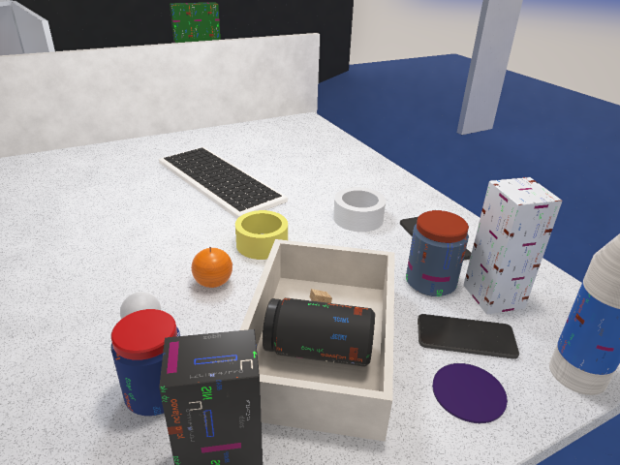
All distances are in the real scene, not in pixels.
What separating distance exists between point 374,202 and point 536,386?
49.0 centimetres

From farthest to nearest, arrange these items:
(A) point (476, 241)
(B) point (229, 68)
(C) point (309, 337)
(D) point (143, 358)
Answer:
(B) point (229, 68) → (A) point (476, 241) → (C) point (309, 337) → (D) point (143, 358)

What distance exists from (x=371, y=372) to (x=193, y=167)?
0.724m

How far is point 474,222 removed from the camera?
3.429 ft

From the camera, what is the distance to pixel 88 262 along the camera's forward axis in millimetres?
886

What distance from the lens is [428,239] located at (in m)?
0.782

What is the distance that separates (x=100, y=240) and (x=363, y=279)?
51.0 cm

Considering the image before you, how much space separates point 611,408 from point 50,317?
2.670 feet

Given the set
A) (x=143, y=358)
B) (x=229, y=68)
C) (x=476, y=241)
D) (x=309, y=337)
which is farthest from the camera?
(x=229, y=68)

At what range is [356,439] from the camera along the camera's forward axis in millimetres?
598

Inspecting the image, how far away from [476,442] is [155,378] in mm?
394

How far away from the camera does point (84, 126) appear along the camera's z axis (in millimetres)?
1305

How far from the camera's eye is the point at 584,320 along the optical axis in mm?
624

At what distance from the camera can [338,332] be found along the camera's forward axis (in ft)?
2.135

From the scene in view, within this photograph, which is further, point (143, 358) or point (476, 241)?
point (476, 241)

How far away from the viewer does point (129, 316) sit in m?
0.604

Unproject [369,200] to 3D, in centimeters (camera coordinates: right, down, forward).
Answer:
(12.7, -6.9, 105.2)

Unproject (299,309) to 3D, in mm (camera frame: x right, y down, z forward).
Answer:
(-14, 105, 670)

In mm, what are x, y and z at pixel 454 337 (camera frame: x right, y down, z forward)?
(218, 158, 739)

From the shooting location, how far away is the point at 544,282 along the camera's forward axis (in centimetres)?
87.5

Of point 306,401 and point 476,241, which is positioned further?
point 476,241

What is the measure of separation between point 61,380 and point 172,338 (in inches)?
10.93

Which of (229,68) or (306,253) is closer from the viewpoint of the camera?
(306,253)
